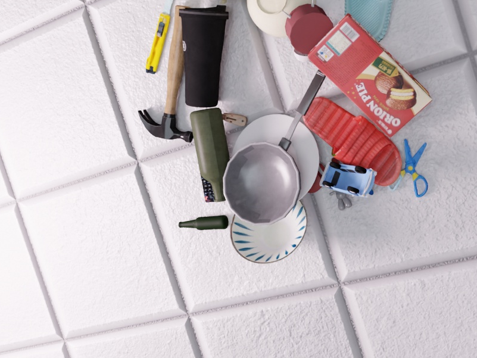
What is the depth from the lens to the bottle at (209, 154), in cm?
121.2
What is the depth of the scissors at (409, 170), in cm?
113.7
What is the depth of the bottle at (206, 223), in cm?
128.7
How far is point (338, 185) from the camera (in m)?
1.160
